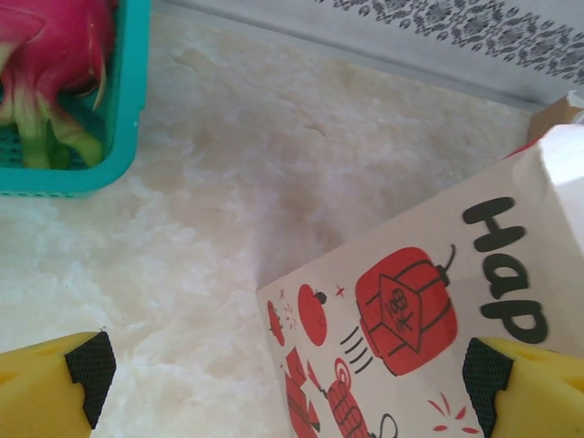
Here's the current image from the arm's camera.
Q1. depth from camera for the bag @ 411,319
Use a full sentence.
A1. Seen from the camera, the bag @ 411,319 lies at a depth of 13.9 cm.

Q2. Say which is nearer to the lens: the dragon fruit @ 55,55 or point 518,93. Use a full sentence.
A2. Weighing the dragon fruit @ 55,55 against point 518,93 for camera distance, the nearer is the dragon fruit @ 55,55.

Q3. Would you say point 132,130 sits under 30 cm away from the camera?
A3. Yes.

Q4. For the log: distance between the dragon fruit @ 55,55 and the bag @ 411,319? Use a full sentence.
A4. The 3D distance between the dragon fruit @ 55,55 and the bag @ 411,319 comes to 29.9 cm.

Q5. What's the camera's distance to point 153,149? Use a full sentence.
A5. The z-distance from the camera to point 153,149 is 34.2 cm.

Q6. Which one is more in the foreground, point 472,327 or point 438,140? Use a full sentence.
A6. Looking at point 472,327 and point 438,140, the camera sits closer to point 472,327.

